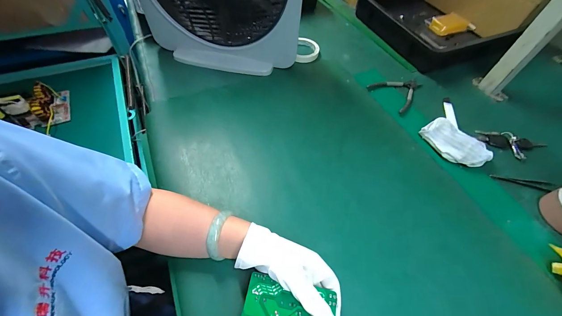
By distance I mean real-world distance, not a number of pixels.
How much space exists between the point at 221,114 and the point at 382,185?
365mm

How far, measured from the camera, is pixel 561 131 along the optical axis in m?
0.607

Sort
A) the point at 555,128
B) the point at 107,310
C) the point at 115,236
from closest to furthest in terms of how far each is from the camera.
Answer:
the point at 107,310 < the point at 115,236 < the point at 555,128

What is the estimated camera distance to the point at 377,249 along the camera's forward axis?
0.409 meters

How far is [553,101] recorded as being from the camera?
0.673m

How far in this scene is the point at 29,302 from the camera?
0.185m

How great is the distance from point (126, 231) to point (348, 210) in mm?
341

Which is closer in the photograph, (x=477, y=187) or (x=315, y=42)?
(x=477, y=187)

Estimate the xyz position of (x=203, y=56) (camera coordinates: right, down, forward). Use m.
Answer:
(-0.199, -0.261, 0.635)

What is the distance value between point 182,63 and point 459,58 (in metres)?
0.753

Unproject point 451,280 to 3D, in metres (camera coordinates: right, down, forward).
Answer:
(0.264, 0.191, 0.385)

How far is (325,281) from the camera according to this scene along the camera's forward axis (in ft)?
1.046

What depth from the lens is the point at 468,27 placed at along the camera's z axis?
2.579ft

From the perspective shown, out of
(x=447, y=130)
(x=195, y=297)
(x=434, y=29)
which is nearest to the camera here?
(x=195, y=297)

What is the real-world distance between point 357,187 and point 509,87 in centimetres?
57.5

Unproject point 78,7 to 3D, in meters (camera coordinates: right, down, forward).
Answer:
(-0.527, -0.392, 0.648)

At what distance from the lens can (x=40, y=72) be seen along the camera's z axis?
0.738m

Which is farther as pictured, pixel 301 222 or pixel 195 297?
pixel 301 222

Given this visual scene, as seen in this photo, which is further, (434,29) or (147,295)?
(434,29)

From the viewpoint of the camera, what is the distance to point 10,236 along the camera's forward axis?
0.184m

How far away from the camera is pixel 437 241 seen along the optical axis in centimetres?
41.9

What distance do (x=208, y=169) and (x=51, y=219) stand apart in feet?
0.867

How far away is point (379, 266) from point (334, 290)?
0.120 meters
